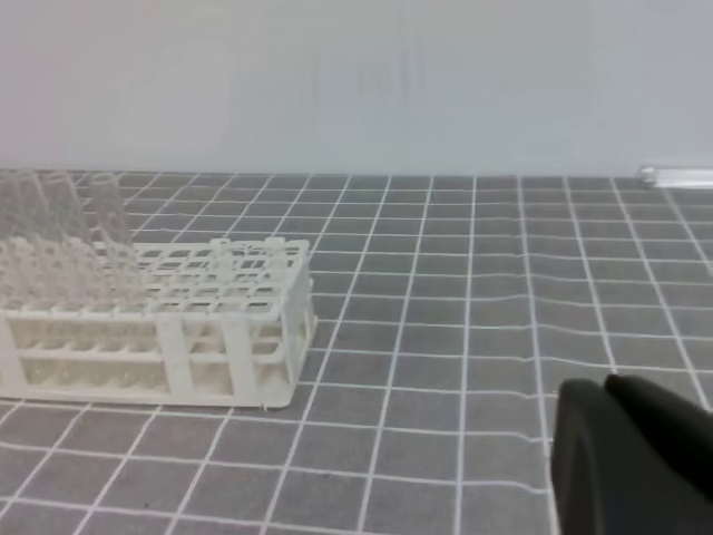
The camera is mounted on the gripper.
### How much distance separates the camera from the holder at column 241, row 336?
15.7 inches

